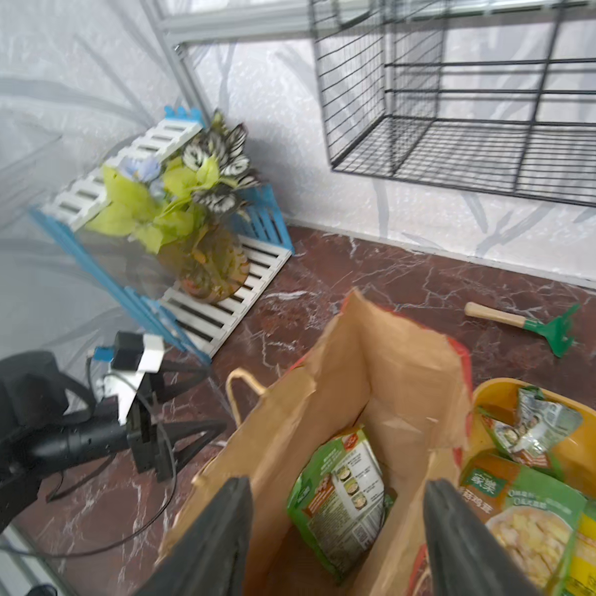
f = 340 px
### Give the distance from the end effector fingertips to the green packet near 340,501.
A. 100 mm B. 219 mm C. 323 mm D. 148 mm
C. 323 mm

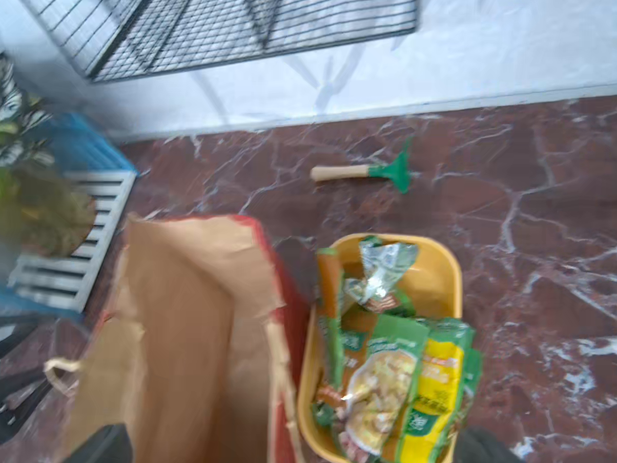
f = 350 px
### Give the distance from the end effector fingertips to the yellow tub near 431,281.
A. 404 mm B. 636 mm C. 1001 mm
A. 404 mm

